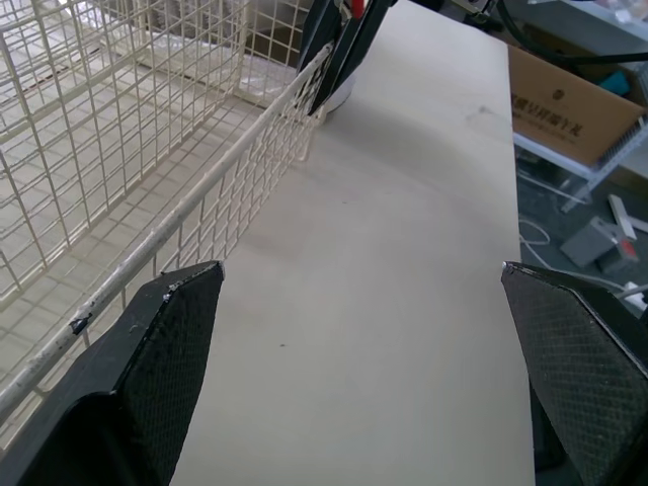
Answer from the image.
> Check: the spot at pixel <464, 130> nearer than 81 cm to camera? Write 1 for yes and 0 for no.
1
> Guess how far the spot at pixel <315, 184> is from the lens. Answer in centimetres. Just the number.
29.9
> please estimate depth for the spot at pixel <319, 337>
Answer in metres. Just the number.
0.219
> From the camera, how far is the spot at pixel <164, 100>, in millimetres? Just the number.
303
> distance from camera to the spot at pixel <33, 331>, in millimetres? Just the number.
183
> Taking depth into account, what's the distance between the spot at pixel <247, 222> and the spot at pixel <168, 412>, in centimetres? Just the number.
19.0
